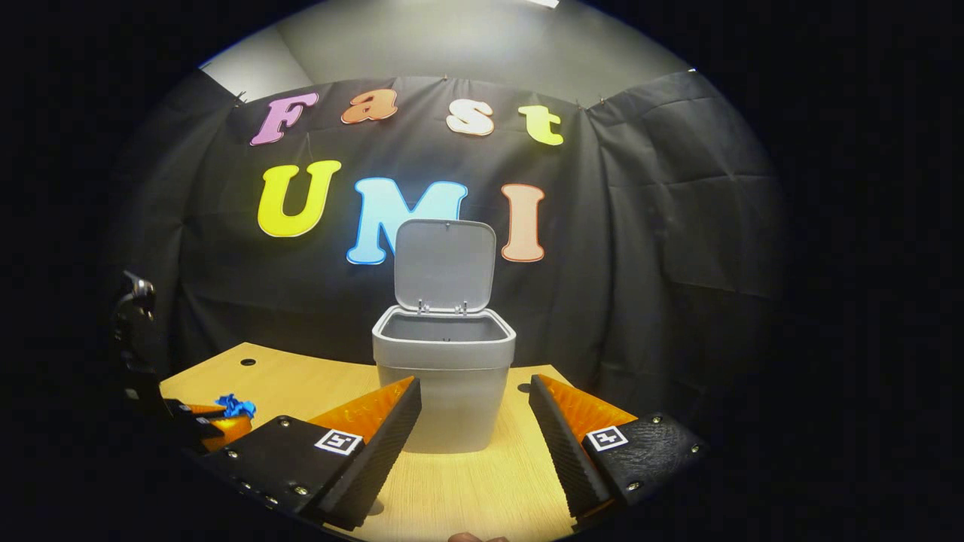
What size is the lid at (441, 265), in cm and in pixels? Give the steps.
True size ≈ 19.4 cm
Edge pixels: (394, 263), (494, 268)
Size in pixels = √((494 − 394)² + (268 − 263)²) = 100 px
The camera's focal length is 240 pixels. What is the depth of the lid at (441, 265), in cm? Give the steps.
Distance from the camera = focal length × true size ÷ size in pixels = 240 × 19.4 ÷ 100 = 46.6 cm
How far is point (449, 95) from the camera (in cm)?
70.8
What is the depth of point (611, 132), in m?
0.793
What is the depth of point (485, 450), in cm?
35.9
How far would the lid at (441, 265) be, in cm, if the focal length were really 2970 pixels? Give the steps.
Distance from the camera = focal length × true size ÷ size in pixels = 2970 × 19.4 ÷ 100 = 576.2 cm
